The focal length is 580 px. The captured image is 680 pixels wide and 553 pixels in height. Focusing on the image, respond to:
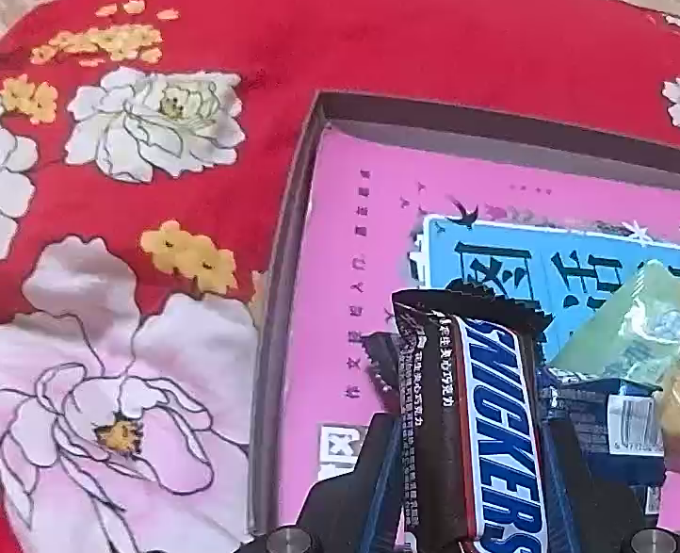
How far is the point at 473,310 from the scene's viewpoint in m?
0.121

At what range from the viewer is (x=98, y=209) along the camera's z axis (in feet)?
0.803

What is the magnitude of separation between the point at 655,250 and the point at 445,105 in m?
0.141

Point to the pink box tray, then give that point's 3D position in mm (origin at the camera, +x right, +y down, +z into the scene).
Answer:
[340, 241], at (0, -16, 268)

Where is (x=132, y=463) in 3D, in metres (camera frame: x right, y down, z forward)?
(-0.078, 0.066, 0.194)

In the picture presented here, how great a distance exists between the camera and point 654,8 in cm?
59.5

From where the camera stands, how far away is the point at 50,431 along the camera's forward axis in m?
0.193

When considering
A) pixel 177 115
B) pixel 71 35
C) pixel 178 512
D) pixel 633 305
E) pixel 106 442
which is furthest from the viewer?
pixel 71 35

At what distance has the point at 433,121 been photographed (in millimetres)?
309

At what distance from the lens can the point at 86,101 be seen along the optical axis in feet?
0.972

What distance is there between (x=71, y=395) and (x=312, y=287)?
0.371 ft

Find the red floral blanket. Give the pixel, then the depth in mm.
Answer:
(48, 354), 233 mm

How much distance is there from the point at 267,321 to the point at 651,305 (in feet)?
0.514

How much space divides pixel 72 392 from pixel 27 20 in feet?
1.034

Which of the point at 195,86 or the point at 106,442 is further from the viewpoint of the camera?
the point at 195,86

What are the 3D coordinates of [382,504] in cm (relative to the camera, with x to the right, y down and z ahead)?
(0.6, 3.8, 9.3)

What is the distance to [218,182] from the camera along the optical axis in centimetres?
27.0

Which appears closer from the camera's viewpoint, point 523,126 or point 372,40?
point 523,126

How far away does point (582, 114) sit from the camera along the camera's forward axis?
1.210 ft
